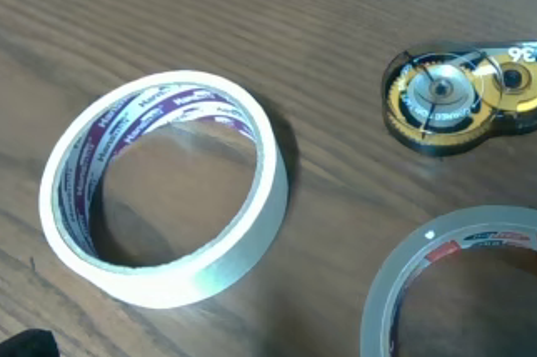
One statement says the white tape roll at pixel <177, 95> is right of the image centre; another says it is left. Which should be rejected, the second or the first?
the first
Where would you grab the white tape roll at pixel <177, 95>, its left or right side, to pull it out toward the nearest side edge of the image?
left
